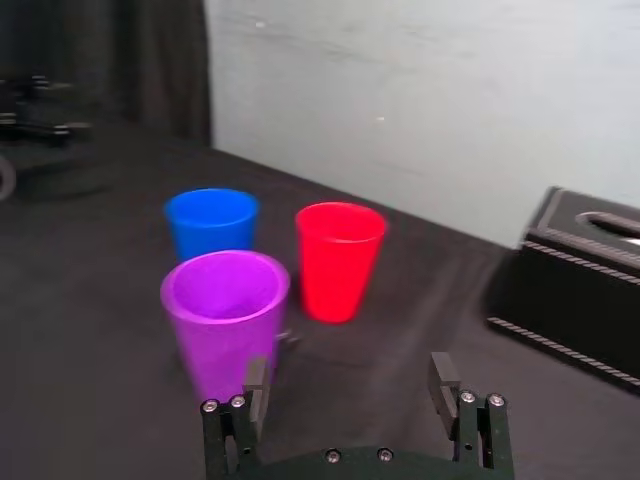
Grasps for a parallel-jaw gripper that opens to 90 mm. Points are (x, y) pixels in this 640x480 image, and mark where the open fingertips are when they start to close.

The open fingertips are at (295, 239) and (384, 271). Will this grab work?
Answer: Yes

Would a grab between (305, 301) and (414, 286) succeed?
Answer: No

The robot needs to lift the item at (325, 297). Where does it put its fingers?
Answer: [[282, 246], [391, 262]]

